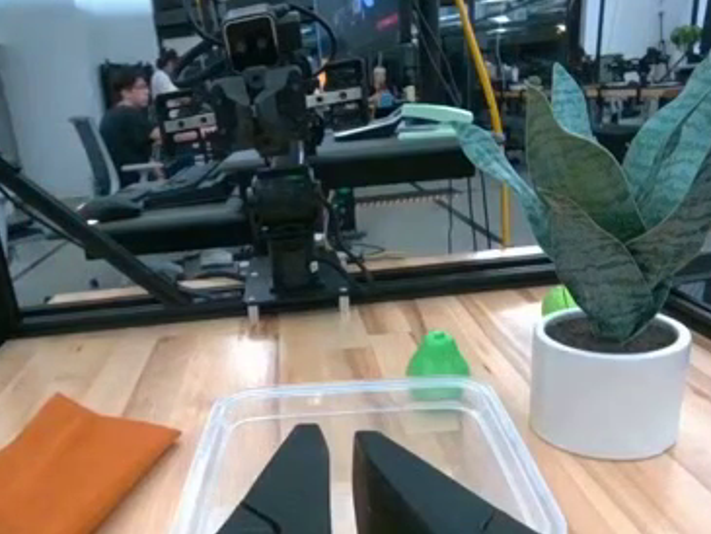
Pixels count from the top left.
Prompt: If the gripper moved right, as seen from its wrist camera, would that carry it toward the potted plant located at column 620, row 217?
1: yes
2: no
Response: 1

Prompt: If the photo were flipped horizontally, which side would the white plant pot located at column 608, row 398 be on, right or left?
1: left
2: right
Response: 1

